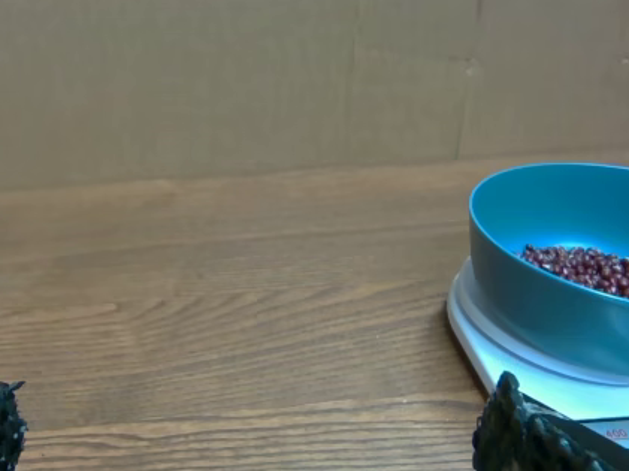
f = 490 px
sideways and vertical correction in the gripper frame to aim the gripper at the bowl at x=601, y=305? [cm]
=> 16.0cm to the right; 5.4cm down
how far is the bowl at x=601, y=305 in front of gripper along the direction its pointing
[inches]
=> 4.6in
